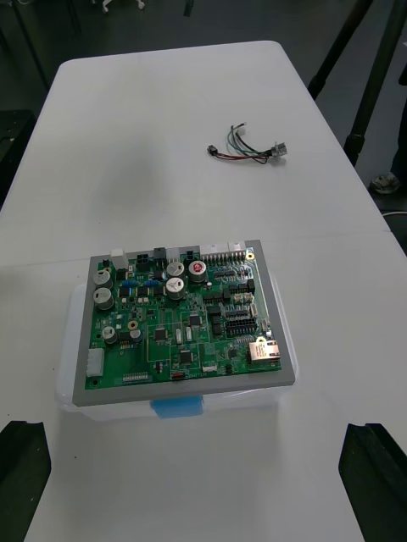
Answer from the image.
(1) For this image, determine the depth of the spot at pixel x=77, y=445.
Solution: 392 mm
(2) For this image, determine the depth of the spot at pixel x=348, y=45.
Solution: 2855 mm
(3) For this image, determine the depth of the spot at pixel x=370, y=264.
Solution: 527 mm
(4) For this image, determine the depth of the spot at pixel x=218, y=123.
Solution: 802 mm
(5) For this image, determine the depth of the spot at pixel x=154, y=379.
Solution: 290 mm
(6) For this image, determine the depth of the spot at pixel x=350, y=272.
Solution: 519 mm
